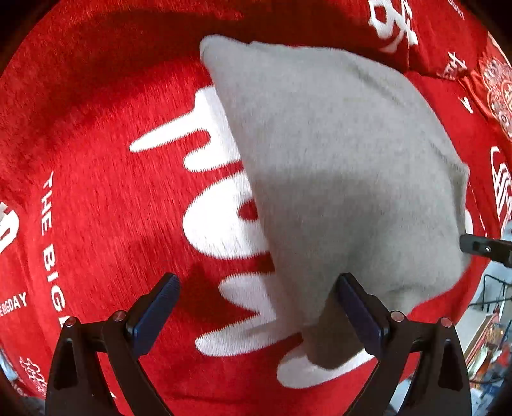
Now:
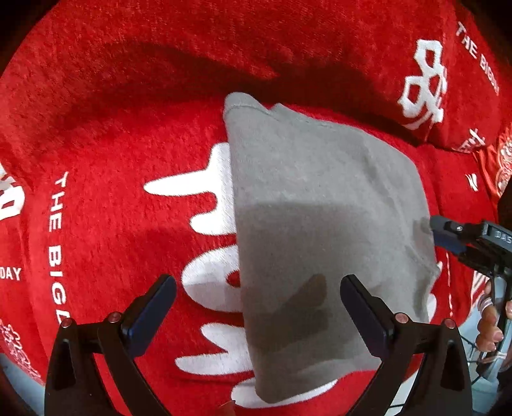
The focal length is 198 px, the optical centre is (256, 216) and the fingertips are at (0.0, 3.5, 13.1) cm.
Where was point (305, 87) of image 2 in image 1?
[275, 22]
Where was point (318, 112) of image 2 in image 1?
[294, 42]
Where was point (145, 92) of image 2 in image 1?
[119, 62]
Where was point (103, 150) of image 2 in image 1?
[85, 136]
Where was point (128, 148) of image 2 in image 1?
[110, 123]
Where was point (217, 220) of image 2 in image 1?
[213, 153]
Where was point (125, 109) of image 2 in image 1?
[102, 86]
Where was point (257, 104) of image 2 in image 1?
[233, 42]
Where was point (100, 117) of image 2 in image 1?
[78, 103]
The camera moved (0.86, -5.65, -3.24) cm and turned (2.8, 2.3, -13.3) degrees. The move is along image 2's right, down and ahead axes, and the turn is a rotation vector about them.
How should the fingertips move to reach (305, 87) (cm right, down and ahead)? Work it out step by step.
In image 1: (275, 22)
Lens distortion: too large to triangulate
Depth by eye ≈ 18.6 cm
Right of the camera ≈ 5.6 cm
Down from the camera ≈ -14.8 cm
Offset = (right, down, depth) - fingertips = (5.6, -14.8, 18.6) - (0.0, 3.5, 13.1) = (5.6, -18.3, 5.5) cm
Between the fingers? no
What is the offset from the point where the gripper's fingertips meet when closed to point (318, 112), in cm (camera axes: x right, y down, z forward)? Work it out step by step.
In image 1: (294, 42)
Lens distortion: too large to triangulate
Depth by eye ≈ 23.6 cm
Right of the camera ≈ 8.5 cm
Down from the camera ≈ -14.4 cm
Offset = (right, down, depth) - fingertips = (8.5, -14.4, 23.6) - (0.0, 3.5, 13.1) = (8.5, -17.9, 10.5) cm
Between the fingers? no
